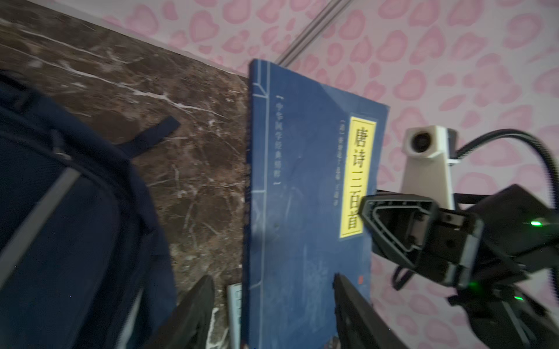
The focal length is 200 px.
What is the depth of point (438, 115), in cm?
49.1
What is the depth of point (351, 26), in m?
0.565
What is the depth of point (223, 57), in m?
0.562
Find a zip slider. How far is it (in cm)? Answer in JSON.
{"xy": [57, 137], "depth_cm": 18.9}
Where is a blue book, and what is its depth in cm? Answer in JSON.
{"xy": [317, 127], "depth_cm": 13.1}
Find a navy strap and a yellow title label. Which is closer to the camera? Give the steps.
Navy strap: pixel (150, 137), depth ~ 30.8 cm
Yellow title label: pixel (362, 127), depth ~ 15.9 cm
Depths: 15.9 < 30.8
Closer to the camera: yellow title label
